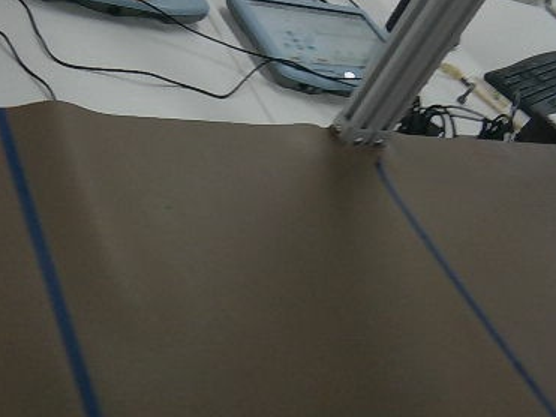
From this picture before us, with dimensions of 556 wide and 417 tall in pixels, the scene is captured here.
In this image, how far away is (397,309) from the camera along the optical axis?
2.073 feet

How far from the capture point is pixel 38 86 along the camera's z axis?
0.79m

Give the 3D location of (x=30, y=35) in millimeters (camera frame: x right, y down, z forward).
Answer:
(-305, -214, 846)

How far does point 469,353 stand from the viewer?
0.63 metres

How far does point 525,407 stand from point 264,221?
278 millimetres

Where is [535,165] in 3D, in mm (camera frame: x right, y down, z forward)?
(348, -58, 967)

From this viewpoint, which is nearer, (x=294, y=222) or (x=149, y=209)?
(x=149, y=209)

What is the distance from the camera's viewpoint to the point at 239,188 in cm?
64.9

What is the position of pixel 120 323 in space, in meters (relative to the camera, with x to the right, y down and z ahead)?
(-0.111, 0.081, 0.486)

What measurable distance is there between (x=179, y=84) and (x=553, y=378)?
1.843 ft

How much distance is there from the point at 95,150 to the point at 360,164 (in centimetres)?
30.4

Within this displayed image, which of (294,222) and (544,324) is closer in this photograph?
(294,222)

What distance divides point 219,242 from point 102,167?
118 mm

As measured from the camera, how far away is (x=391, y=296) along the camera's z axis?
63.9cm

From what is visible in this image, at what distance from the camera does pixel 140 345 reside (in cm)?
48.1

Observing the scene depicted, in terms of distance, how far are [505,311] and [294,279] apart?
0.24 meters

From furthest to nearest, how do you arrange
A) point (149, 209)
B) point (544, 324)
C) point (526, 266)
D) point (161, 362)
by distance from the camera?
point (526, 266) > point (544, 324) > point (149, 209) > point (161, 362)

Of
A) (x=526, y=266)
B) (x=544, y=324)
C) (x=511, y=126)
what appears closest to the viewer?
(x=544, y=324)

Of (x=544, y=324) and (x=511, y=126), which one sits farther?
(x=511, y=126)

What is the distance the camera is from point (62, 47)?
858 mm

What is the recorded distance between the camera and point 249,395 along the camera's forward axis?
49.4cm

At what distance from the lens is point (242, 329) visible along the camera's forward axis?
1.748ft

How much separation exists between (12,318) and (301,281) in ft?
0.81
